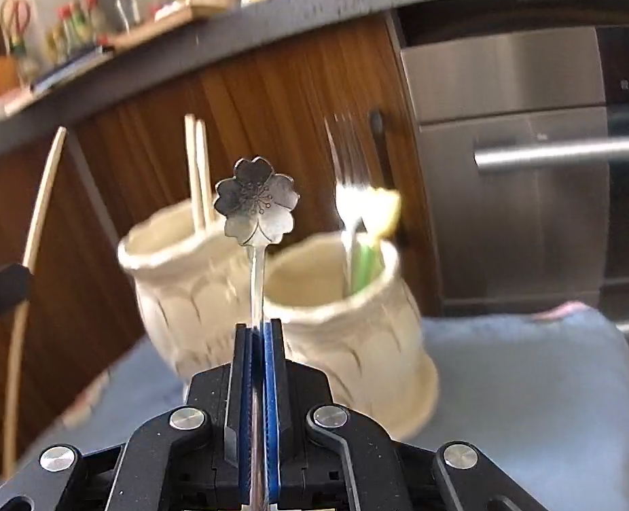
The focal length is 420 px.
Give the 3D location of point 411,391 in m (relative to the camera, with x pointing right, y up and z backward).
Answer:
(0.059, -0.080, -0.236)

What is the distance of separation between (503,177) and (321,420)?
37.9 centimetres

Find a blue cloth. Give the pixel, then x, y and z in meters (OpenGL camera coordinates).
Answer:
(532, 363), at (0.156, -0.077, -0.262)

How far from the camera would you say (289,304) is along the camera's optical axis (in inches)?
9.72

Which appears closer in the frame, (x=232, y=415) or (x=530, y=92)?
(x=232, y=415)

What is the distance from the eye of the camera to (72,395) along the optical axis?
1.678 feet

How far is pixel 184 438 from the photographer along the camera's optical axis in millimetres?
72

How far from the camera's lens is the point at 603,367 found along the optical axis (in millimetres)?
235

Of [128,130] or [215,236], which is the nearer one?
[215,236]

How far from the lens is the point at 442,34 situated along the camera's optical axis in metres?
0.352

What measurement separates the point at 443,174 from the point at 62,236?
50.8 centimetres

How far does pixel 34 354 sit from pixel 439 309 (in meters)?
0.531

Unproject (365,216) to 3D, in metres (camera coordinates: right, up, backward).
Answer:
(0.029, 0.022, -0.237)

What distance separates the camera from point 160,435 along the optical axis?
0.235 ft

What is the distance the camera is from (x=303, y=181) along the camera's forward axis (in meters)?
0.462

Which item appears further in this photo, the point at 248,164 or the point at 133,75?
the point at 133,75

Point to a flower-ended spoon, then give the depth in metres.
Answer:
(258,200), 0.130 metres

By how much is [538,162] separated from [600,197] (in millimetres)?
108

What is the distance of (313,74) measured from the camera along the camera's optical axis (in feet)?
1.294
